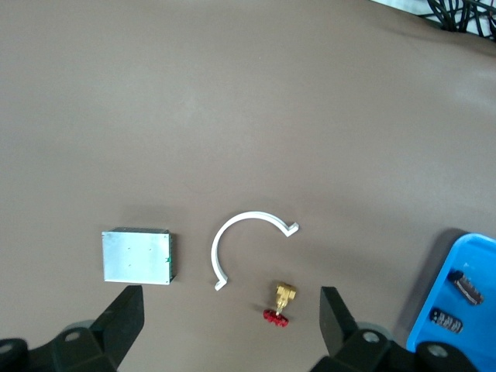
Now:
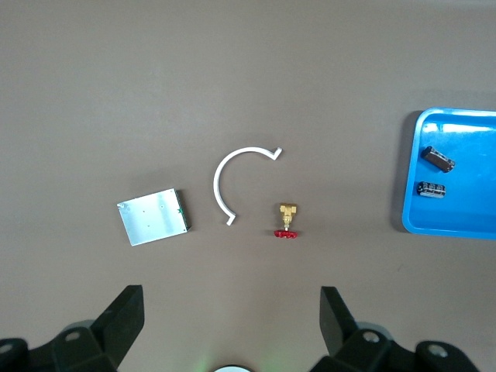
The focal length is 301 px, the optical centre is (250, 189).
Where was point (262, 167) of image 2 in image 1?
[272, 237]
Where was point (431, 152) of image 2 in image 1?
[461, 279]
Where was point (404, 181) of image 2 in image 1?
[421, 299]
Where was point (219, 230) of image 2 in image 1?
[205, 290]
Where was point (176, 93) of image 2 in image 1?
[202, 131]
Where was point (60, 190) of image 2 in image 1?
[45, 194]
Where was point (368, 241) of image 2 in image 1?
hidden
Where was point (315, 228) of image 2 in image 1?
[309, 319]
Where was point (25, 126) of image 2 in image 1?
[29, 116]
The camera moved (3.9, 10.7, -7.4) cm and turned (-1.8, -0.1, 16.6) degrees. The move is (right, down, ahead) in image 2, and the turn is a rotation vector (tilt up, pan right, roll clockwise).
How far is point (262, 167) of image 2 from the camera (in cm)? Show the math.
Same point in image 1: (272, 237)
Lens distortion: small
With the camera's turn undone = (272, 237) rotated by (1.8, 0.1, -16.6) degrees = (284, 219)
Shift in y = 219 - 167 = 52 px
Pixels from centre = 219 - 189 = 30 px
Depth = (focal length * move down - pixels from centre * move ahead) / shift = (301 * 10.7 - 30 * (-7.4)) / 52 = (3220.7 - (-222)) / 52 = 3442.7 / 52 = 66.2 cm
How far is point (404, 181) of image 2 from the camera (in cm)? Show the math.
Same point in image 1: (421, 299)
Lens distortion: small
With the camera's turn undone = (421, 299) rotated by (1.8, 0.1, -16.6) degrees = (443, 236)
Shift in y = 236 - 181 = 55 px
Pixels from centre = 236 - 189 = 47 px
Depth = (focal length * move down - pixels from centre * move ahead) / shift = (301 * 10.7 - 47 * (-7.4)) / 55 = (3220.7 - (-347.8)) / 55 = 3568.5 / 55 = 64.9 cm
